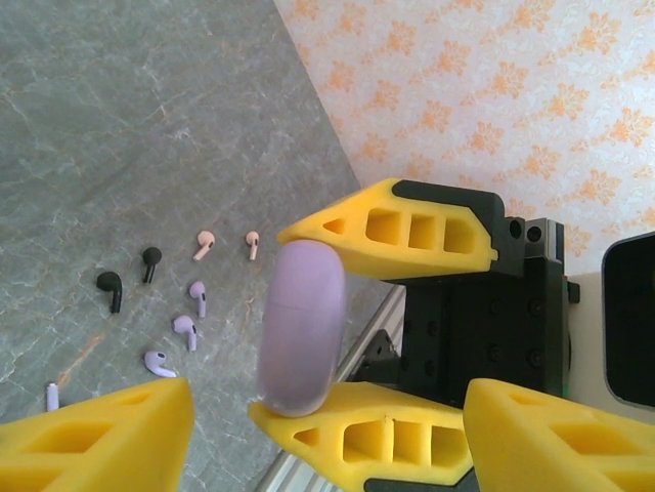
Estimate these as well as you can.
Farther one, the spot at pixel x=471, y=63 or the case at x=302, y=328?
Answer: The spot at pixel x=471, y=63 is deeper.
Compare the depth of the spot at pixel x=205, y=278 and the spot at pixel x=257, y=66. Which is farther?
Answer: The farther one is the spot at pixel x=257, y=66.
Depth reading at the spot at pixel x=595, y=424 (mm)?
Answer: Roughly 69mm.
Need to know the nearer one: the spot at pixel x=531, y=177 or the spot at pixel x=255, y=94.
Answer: The spot at pixel x=255, y=94 sits closer.
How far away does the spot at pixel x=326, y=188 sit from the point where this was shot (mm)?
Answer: Around 634mm.
